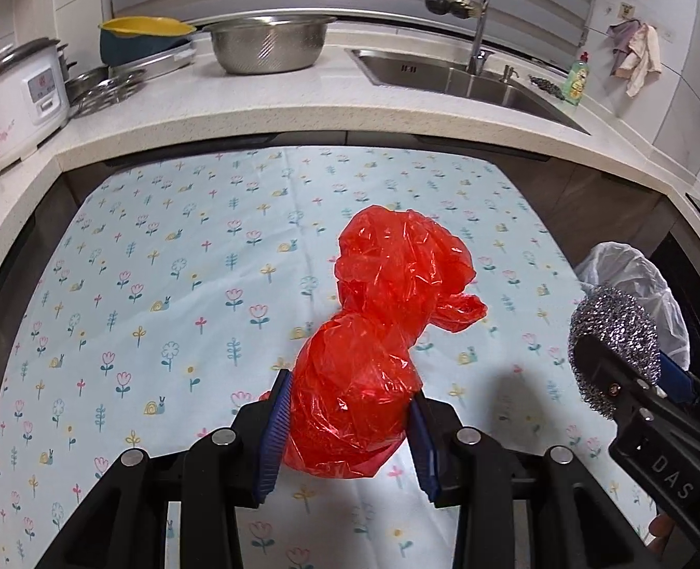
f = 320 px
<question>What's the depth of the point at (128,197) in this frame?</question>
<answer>363mm</answer>
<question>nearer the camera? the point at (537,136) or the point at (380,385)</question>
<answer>the point at (380,385)</answer>
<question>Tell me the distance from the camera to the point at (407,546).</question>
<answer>154mm</answer>
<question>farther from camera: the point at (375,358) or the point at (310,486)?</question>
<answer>the point at (310,486)</answer>
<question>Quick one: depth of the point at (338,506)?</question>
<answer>171mm</answer>
